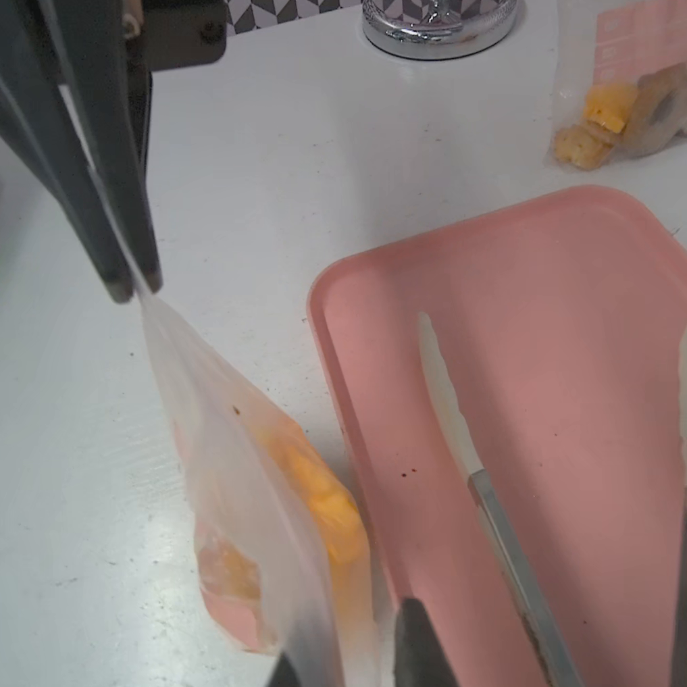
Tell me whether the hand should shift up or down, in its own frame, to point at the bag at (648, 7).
Move up.
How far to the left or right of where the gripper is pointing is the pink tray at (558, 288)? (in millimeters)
151 mm right, more or less.
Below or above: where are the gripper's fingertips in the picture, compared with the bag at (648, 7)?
In the picture, the gripper's fingertips are below the bag at (648, 7).
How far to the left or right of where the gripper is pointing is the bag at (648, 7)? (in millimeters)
190 mm right, more or less.
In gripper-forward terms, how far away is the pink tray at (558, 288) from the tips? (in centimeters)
Roughly 23.4 cm ahead of the tips.
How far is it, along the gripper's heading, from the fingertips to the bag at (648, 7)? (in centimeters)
Roughly 27.7 cm ahead of the tips.
